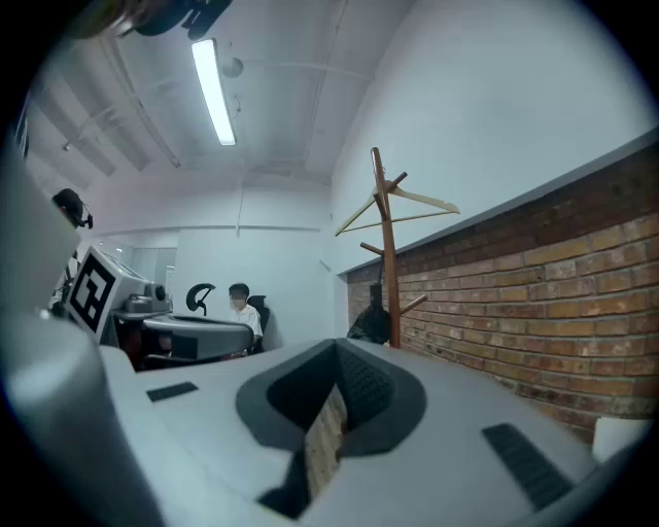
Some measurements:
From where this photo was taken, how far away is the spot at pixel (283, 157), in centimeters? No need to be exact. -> 217 cm
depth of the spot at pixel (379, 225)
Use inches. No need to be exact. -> 41 in
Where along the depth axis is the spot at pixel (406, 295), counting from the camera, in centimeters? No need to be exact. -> 97 cm
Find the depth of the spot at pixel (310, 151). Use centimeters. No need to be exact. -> 201 cm
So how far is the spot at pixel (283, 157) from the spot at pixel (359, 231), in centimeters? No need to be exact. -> 191 cm
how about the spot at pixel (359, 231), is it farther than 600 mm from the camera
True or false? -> True
